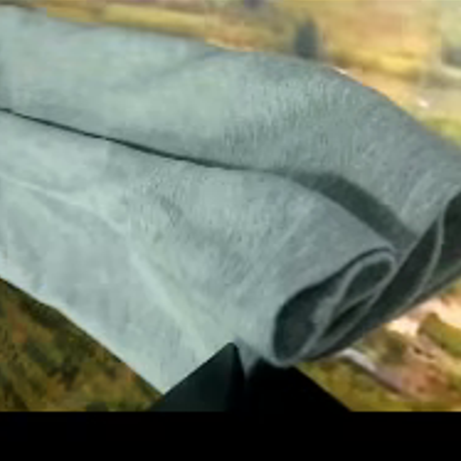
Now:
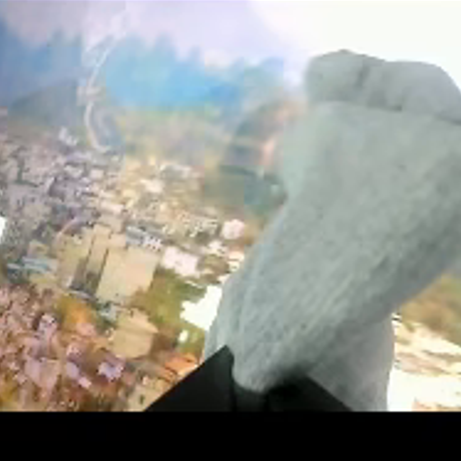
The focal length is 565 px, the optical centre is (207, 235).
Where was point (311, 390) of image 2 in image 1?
on the gripper
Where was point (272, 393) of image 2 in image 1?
on the gripper
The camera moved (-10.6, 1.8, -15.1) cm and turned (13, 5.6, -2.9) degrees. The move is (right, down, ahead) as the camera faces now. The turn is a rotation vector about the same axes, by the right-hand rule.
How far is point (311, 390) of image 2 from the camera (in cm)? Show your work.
In image 1: it moves with the camera, so can't triangulate
Depth by eye ~ 12.4 cm
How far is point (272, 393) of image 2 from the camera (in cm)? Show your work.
In image 1: it moves with the camera, so can't triangulate
Depth by eye ~ 12.8 cm
